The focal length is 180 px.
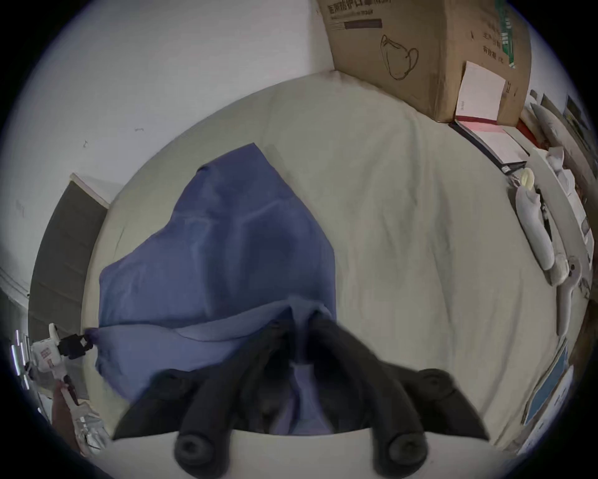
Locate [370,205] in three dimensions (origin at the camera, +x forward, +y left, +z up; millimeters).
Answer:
(187, -81, 38)

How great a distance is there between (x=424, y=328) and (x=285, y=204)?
0.662ft

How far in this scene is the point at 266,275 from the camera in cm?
18.7

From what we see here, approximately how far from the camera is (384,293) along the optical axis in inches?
5.66

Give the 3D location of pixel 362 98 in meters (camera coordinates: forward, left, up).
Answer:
(0.323, -0.156, 0.345)

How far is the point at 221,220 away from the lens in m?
0.231

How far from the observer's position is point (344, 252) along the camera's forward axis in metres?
0.171

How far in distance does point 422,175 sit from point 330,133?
0.168 m

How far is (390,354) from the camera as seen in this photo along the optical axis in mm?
118

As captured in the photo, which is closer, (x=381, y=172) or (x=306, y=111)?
(x=381, y=172)

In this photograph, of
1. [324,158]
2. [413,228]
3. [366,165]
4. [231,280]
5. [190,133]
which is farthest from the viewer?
[190,133]

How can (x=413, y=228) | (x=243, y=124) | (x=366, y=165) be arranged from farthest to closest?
(x=243, y=124)
(x=366, y=165)
(x=413, y=228)

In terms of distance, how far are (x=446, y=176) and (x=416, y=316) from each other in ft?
0.628

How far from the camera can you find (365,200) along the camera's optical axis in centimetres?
19.2

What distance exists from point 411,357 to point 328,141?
0.305 meters

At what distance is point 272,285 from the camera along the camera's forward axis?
0.591ft

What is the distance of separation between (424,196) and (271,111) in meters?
0.413

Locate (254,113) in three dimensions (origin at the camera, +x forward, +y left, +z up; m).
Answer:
(0.408, 0.126, 0.356)

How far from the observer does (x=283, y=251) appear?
19.2cm

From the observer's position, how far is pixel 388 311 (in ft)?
0.446

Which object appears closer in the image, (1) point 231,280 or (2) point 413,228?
(2) point 413,228

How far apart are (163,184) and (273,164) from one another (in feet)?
1.148

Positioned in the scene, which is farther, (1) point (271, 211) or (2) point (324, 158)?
(2) point (324, 158)
